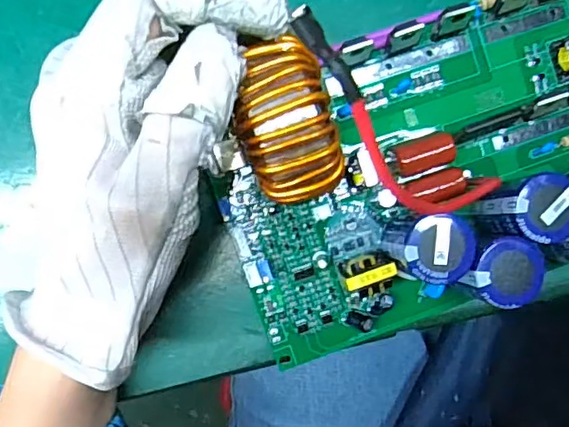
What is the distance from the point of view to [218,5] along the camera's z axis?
19.3 cm

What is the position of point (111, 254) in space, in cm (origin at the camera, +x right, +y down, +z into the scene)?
(-5.4, 1.3, 19.1)

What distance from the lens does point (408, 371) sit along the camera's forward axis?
406 millimetres

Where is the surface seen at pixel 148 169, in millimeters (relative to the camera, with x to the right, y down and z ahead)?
(-40, -13, 179)

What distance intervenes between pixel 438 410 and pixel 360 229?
0.176 metres

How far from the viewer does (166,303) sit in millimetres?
285

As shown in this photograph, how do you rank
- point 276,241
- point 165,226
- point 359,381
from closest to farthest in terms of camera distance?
point 165,226 < point 276,241 < point 359,381

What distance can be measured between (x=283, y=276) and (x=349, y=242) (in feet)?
0.116

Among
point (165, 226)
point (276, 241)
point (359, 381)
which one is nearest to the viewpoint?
point (165, 226)

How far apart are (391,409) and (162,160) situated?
0.292 meters

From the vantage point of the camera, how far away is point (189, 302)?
0.285 meters

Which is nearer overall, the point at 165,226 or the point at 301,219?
the point at 165,226

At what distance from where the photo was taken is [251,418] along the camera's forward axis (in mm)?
406

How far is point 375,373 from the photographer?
1.259ft

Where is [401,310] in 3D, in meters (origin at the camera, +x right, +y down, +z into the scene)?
(0.058, 0.048, 0.278)

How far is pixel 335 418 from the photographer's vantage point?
379 millimetres

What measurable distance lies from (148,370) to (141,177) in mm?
134

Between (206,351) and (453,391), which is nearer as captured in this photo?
(206,351)

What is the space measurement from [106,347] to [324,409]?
214 mm

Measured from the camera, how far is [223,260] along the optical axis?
11.21 inches

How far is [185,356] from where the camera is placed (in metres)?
0.280

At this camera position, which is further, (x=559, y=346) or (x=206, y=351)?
(x=559, y=346)

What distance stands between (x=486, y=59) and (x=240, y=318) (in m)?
0.174
